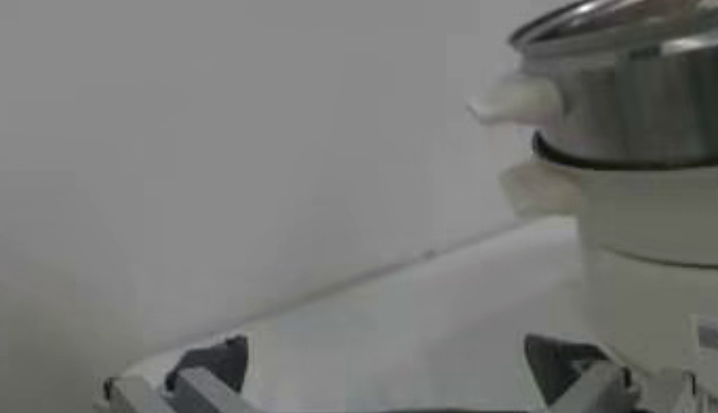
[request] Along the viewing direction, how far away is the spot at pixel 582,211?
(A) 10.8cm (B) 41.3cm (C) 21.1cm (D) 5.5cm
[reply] (B)
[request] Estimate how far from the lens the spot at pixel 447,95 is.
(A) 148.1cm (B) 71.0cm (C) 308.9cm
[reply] (B)
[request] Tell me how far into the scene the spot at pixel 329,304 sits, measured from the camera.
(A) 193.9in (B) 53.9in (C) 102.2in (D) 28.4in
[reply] (D)
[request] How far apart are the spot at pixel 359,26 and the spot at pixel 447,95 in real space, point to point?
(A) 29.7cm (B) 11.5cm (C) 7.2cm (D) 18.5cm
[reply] (B)
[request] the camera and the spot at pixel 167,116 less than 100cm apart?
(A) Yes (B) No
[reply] (A)
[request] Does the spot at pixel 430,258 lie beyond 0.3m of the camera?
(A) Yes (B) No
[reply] (A)
